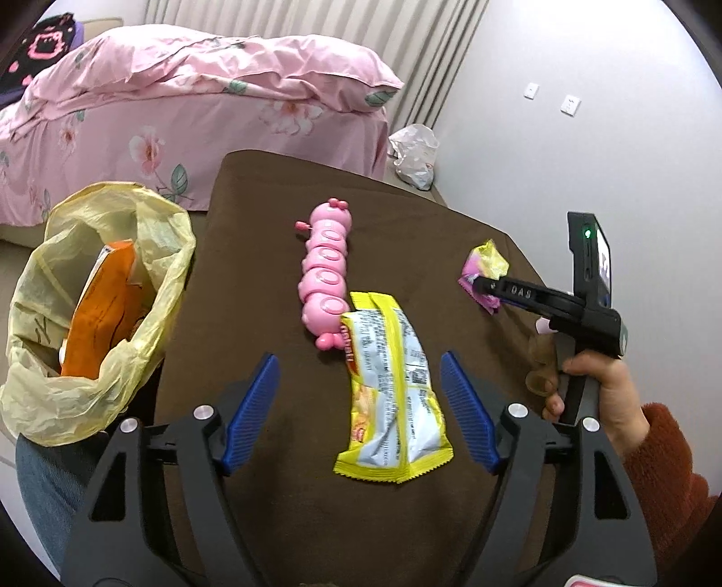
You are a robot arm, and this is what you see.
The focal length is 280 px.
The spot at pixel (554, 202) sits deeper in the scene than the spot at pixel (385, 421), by 68.4 cm.
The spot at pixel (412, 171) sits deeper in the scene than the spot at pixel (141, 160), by 132.0 cm.
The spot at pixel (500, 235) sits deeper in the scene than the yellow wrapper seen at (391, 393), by 36.9 cm.
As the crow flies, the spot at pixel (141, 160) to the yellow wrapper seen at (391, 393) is 64.2 cm.
